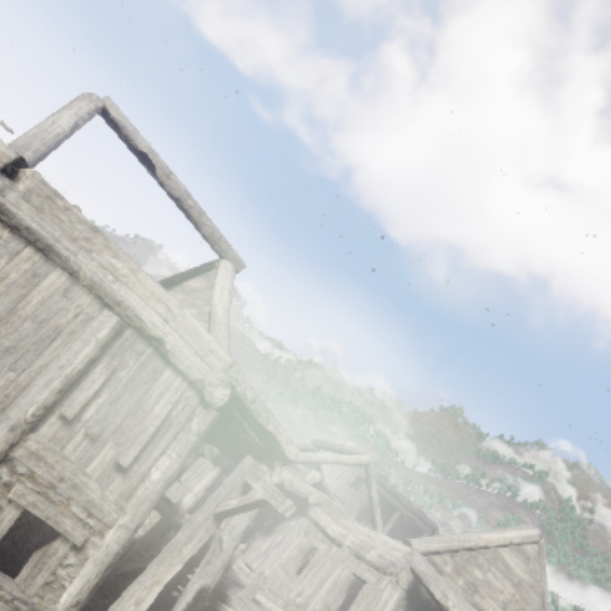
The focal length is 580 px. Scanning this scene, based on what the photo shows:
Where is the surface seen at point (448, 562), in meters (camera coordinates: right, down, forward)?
(3.94, 6.99, 15.30)

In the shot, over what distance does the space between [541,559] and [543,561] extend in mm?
99

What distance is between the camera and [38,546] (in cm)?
1115

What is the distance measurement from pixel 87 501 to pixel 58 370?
85.5 inches

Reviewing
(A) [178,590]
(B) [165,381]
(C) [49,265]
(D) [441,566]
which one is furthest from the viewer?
(A) [178,590]

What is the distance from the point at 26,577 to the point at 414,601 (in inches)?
352

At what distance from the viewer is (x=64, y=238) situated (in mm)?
9596

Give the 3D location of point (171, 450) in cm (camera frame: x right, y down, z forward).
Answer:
(-221, 252, 1067)

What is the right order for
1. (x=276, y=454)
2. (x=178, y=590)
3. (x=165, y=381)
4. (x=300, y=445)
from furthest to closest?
(x=300, y=445), (x=178, y=590), (x=276, y=454), (x=165, y=381)

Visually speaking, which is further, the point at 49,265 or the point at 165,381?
the point at 165,381

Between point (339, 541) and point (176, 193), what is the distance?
1024 centimetres

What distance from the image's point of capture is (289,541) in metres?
17.7

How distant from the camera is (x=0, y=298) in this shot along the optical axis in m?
9.24

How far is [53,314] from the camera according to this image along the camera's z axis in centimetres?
961

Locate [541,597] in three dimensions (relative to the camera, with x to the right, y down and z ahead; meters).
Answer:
(7.37, 9.13, 17.09)

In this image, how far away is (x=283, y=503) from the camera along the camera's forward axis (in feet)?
25.5

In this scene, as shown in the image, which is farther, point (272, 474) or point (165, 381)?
point (272, 474)

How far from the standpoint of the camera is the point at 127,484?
10359 millimetres

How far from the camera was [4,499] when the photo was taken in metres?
9.46

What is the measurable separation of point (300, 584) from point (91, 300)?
33.8ft

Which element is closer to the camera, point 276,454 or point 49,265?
point 49,265

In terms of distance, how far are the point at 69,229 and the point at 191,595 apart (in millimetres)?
6731

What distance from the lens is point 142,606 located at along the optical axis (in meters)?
8.37
